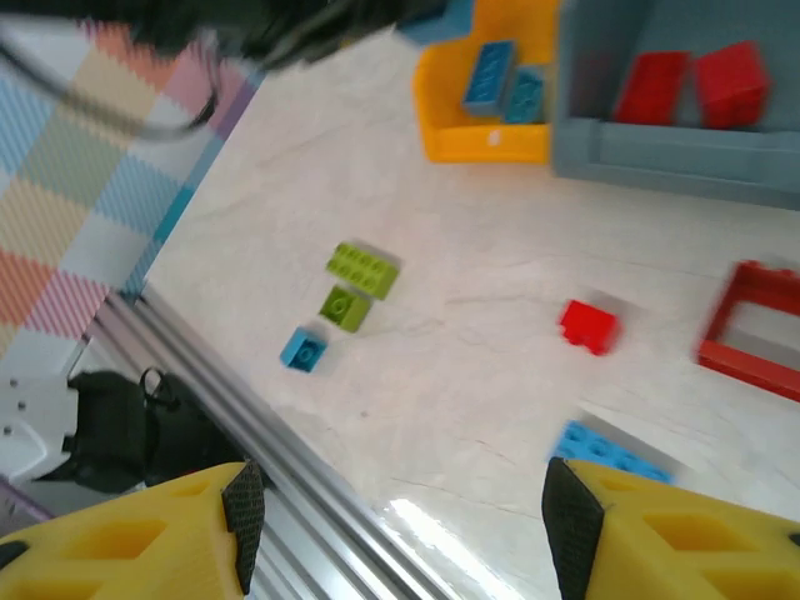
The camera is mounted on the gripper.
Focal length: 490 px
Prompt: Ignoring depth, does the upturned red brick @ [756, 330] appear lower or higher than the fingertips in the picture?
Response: higher

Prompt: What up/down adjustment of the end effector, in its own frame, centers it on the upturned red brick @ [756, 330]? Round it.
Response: down 3 inches

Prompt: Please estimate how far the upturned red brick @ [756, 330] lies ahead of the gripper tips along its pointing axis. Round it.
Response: ~7 inches

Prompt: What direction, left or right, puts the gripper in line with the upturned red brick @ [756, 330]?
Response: right

